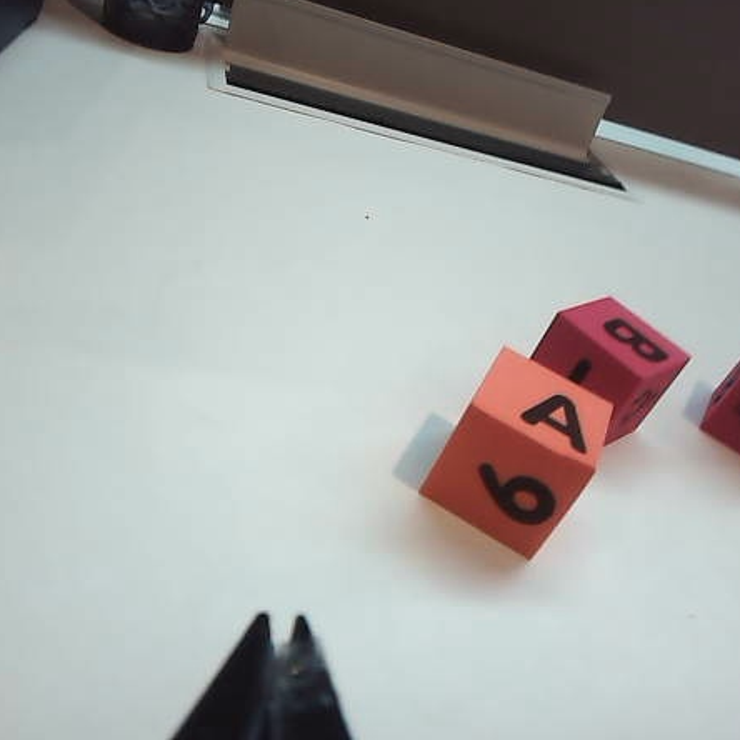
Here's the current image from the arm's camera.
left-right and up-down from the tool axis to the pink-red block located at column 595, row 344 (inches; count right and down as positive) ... [4.7, 3.6]
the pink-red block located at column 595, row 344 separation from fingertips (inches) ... 11.2
